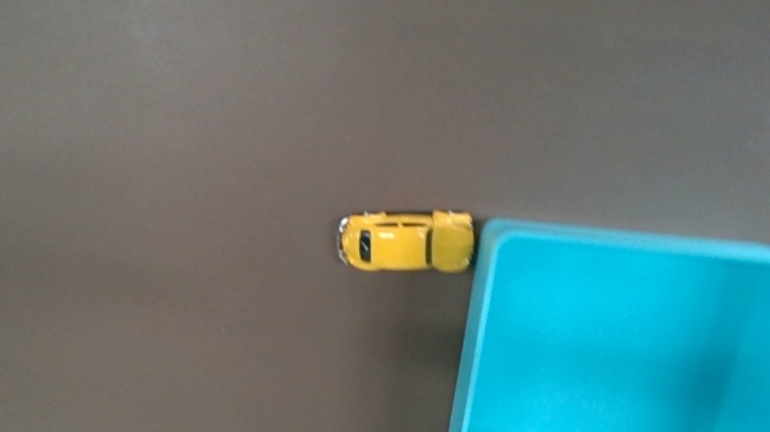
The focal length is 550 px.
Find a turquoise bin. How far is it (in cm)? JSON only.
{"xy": [609, 415], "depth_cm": 47.7}
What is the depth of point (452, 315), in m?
0.475
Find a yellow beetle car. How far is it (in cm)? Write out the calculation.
Position in the image: (435, 240)
Edge pixels: (405, 213), (405, 270)
Span in the image = 270 − 213 = 57 px
True span ≈ 4.7 cm
Depth = focal length × true span ÷ span in the image = 550 × 4.7 ÷ 57 = 45.4 cm
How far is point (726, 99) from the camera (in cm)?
41.0
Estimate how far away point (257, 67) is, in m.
0.447
